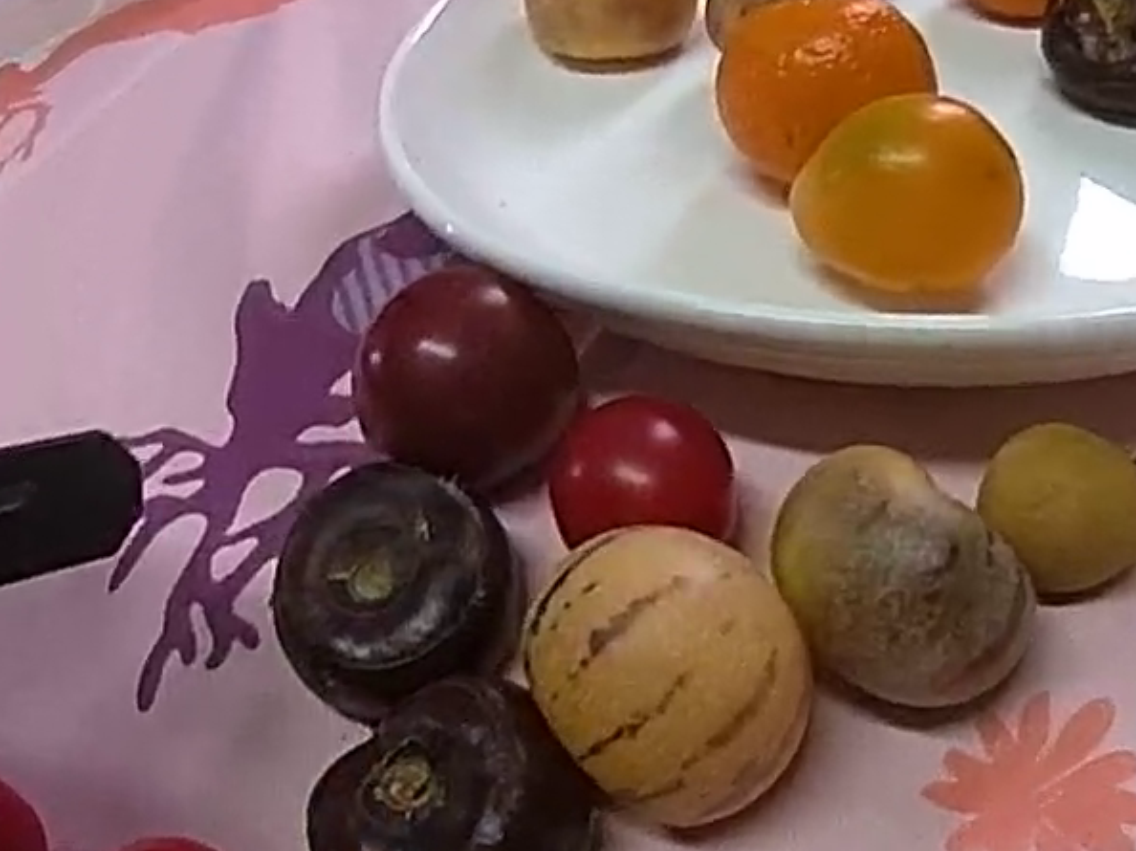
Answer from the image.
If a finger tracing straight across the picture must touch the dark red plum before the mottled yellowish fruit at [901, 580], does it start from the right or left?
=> left
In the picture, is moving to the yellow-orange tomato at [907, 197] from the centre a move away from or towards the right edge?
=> towards
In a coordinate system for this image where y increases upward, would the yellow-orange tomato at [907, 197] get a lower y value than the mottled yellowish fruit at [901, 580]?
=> no
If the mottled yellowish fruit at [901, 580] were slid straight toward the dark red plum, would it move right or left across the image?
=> left
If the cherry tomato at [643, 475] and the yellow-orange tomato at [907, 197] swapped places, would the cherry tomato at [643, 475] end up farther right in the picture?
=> yes
